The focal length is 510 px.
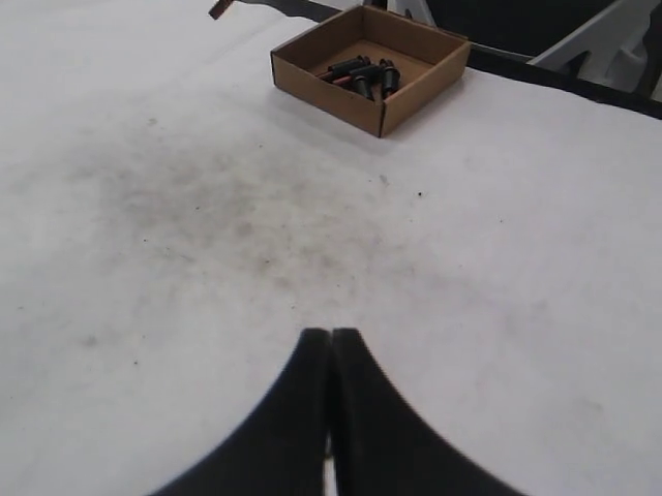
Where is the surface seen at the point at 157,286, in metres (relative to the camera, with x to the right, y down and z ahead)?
(-0.129, 0.045, 0.379)

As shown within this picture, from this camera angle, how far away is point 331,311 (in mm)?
363

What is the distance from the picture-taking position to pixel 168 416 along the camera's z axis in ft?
1.024

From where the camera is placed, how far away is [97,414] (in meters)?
0.313

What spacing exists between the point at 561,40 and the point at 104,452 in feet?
2.538

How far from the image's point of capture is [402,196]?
17.38 inches

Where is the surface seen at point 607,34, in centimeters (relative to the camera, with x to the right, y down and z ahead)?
(40.8, -28.2, 75.4)

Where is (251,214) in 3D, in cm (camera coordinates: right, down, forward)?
(-6.7, -1.0, 42.9)

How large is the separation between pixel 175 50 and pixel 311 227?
0.341 m

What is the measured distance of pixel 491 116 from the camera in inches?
20.47

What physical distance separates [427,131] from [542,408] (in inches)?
11.12

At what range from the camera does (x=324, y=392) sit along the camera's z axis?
0.093 meters

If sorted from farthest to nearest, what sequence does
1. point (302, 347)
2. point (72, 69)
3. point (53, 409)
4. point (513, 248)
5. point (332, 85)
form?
point (72, 69)
point (332, 85)
point (513, 248)
point (53, 409)
point (302, 347)

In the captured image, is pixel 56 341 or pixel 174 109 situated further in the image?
pixel 174 109

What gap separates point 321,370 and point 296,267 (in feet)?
0.974

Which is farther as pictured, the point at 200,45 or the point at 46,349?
the point at 200,45

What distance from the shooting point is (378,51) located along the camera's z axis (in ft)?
1.981

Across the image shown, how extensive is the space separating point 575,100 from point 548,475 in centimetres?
39.3

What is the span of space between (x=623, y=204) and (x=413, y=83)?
0.213 meters

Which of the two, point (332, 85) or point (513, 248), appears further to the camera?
point (332, 85)

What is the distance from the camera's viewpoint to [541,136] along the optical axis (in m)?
0.496

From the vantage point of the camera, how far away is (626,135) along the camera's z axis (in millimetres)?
494

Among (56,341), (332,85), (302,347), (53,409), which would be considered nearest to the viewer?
(302,347)
